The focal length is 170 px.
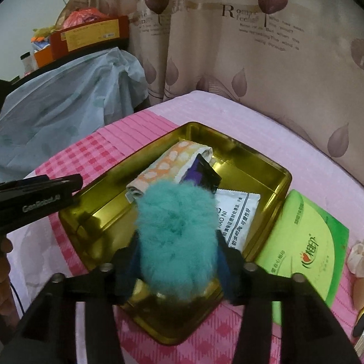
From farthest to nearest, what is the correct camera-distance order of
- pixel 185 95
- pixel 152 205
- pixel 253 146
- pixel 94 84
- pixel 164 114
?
pixel 94 84 → pixel 185 95 → pixel 164 114 → pixel 253 146 → pixel 152 205

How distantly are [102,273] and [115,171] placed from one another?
149 millimetres

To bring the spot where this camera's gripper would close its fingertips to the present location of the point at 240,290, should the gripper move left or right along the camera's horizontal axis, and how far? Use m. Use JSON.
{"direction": "right", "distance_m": 0.029}

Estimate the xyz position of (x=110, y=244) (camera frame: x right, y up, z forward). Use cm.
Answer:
(-8.3, -7.2, 17.9)

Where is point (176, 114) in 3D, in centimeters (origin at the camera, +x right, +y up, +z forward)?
(-1.2, 15.8, 38.2)

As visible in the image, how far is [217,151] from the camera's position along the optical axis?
0.268m

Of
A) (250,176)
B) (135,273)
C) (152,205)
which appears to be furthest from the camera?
(250,176)

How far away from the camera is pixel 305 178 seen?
0.257 m

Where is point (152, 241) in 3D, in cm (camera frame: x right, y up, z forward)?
(-1.9, -3.7, 10.3)

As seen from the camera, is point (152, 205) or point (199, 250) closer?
point (199, 250)

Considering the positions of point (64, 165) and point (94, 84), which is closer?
point (64, 165)

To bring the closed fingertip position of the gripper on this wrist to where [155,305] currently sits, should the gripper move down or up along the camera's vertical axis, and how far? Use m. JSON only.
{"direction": "down", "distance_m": 0.078}

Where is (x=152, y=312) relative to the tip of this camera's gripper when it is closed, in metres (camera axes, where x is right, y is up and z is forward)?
(-0.026, -0.084, 0.003)

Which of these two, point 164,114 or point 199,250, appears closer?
point 199,250

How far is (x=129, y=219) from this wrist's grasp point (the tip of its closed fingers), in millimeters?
97

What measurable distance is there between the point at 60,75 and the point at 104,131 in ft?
1.486

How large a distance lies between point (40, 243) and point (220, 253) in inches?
9.23

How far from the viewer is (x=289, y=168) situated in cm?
27.2

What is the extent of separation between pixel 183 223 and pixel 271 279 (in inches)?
2.53

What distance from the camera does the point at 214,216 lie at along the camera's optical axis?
11.9 centimetres

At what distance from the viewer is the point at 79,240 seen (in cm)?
16.5

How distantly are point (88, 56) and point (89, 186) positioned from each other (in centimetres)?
67.6

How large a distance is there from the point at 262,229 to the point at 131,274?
6.43 inches

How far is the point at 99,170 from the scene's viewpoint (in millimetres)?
259

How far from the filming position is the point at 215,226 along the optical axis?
0.113 metres

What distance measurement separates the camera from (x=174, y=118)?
1.208 ft

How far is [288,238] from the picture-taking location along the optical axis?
12.1 cm
